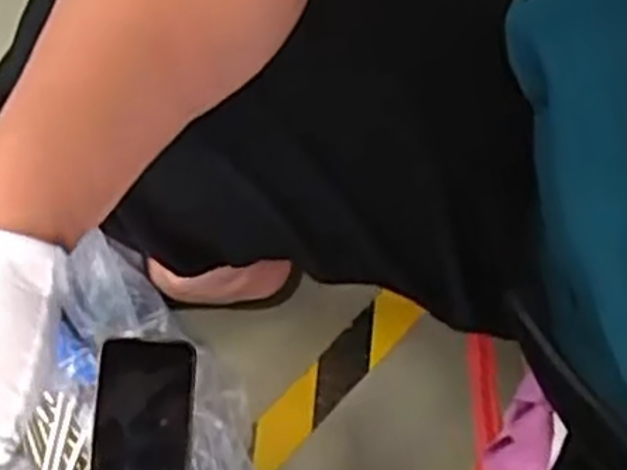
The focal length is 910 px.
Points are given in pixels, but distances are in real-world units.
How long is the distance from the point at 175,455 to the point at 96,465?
61 mm

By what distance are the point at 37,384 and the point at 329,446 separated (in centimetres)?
56.0

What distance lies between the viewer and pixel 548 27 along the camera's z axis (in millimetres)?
283

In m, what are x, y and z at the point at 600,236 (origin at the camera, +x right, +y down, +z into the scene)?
(0.092, 0.000, 0.303)

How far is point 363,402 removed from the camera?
829 mm

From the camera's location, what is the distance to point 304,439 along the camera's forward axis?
85.1cm

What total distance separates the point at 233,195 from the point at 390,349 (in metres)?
0.421

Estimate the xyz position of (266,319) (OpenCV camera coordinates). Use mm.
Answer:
(-44, 78, 845)

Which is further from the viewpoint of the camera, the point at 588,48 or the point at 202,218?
the point at 202,218

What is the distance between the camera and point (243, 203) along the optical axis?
1.539ft

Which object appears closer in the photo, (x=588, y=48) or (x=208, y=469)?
(x=588, y=48)

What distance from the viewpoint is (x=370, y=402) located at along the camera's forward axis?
2.721 ft

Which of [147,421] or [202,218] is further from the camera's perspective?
[147,421]

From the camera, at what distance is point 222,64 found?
39.2 cm

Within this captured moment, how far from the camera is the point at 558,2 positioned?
27.2cm

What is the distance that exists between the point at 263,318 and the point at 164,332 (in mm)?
128

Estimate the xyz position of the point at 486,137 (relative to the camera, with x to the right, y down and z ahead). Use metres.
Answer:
(0.093, -0.053, 0.499)

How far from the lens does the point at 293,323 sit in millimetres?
852

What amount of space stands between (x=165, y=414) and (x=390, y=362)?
22.5cm

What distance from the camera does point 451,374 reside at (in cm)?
83.5

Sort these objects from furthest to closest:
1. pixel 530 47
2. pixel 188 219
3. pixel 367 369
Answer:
pixel 367 369
pixel 188 219
pixel 530 47

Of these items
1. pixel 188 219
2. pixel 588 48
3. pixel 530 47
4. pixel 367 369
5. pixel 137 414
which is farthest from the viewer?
pixel 367 369

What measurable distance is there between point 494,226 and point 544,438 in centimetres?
17.3
